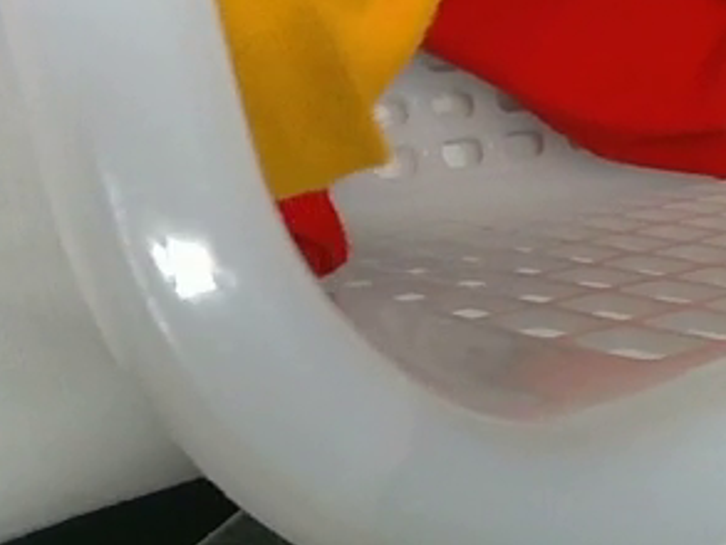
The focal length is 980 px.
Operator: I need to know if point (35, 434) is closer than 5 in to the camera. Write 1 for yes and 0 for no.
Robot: 0
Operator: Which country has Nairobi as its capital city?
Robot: Nairobi is the capital of Kenya.
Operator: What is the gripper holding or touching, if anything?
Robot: No gripper can be seen in the photo, so it isn't clear whether it is holding anything.
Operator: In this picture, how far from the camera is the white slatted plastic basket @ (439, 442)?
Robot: 2.8 in
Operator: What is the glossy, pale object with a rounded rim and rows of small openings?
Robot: It looks like a white plastic basket.
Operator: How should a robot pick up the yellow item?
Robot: Pinch a loose edge and lift gently.
